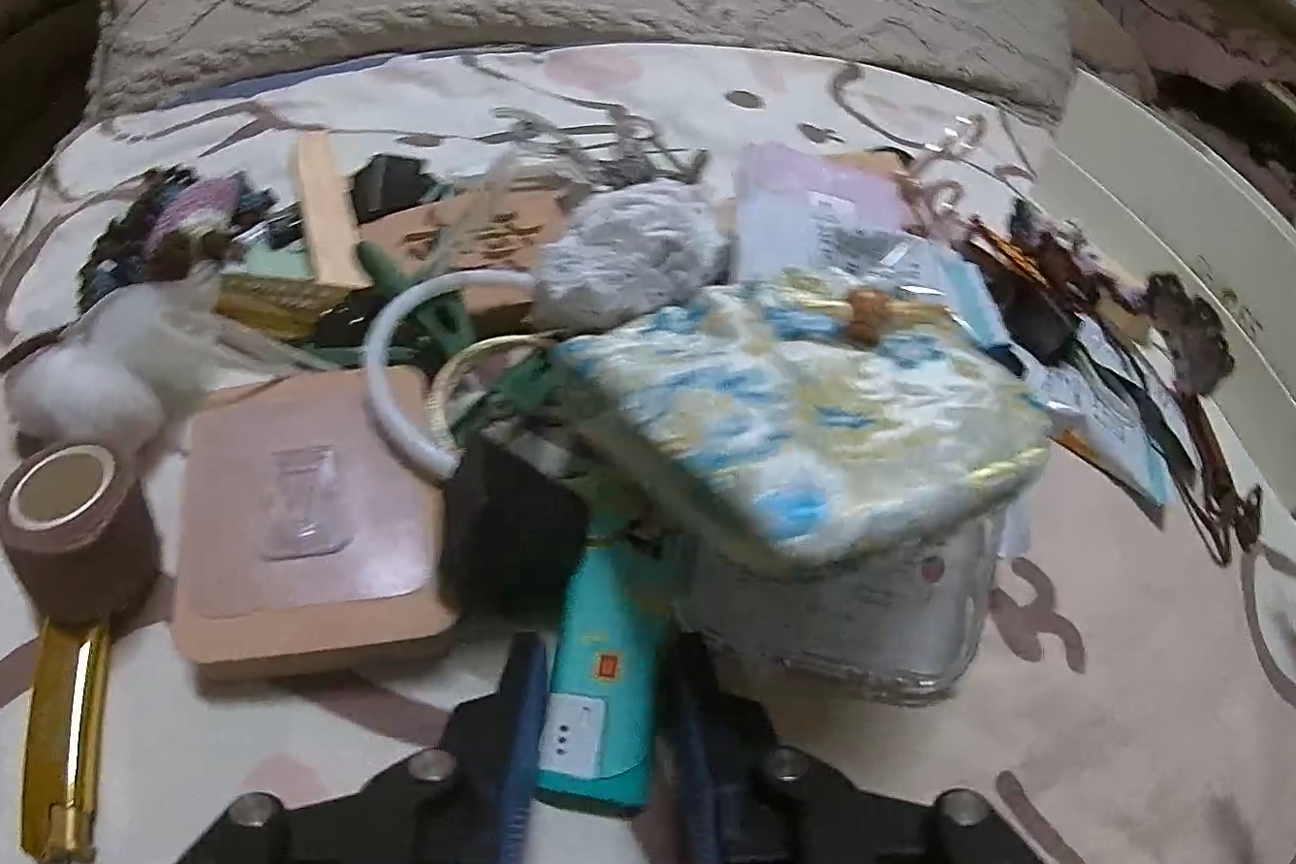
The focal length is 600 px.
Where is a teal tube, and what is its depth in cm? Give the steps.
Pixel: (605, 690)
Opposite edges: (553, 657), (656, 668)
Size in pixels = √((656 - 553)² + (668 - 657)²) = 104 px
Physical size ≈ 1.9 cm
Distance from the camera = focal length × physical size / size in pixels = 600 × 1.9 / 104 = 11.0 cm
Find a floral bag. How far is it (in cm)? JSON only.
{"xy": [804, 409], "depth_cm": 8.0}
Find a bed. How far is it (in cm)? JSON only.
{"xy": [1053, 848], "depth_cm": 9.0}
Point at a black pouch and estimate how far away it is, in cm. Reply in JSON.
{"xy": [513, 530], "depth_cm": 11.0}
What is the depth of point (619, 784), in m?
0.100
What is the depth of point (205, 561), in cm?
10.6
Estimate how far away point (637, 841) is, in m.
0.099
